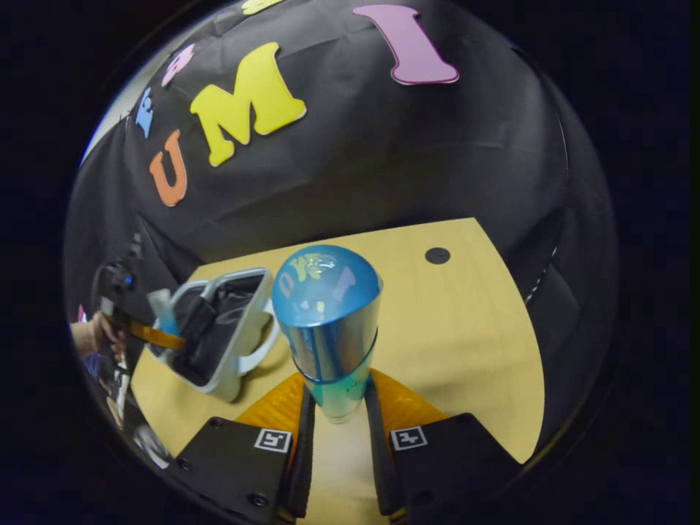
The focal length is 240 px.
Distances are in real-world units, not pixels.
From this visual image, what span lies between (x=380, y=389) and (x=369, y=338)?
0.184 feet

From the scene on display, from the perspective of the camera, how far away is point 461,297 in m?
0.392

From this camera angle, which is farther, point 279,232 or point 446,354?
point 279,232

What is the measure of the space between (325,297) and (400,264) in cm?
45.7

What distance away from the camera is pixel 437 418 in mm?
78

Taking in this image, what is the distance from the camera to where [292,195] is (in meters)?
0.656

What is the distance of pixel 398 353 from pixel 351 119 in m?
0.580

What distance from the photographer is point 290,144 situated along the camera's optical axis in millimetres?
559

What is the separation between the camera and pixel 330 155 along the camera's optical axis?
1.871 ft

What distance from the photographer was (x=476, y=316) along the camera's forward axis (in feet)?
1.151

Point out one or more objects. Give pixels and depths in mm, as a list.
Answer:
- shiny blue bottle (327, 321): 63 mm

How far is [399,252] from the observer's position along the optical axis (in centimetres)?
54.1

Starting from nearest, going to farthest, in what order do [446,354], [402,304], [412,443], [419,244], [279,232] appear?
[412,443], [446,354], [402,304], [419,244], [279,232]

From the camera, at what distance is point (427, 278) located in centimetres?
45.2

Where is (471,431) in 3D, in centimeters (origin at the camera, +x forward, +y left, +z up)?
(6.0, -4.9, -7.1)

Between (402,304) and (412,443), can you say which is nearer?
(412,443)

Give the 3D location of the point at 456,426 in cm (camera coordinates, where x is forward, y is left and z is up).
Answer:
(6.5, -4.4, -7.0)

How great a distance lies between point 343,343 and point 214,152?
0.756 metres
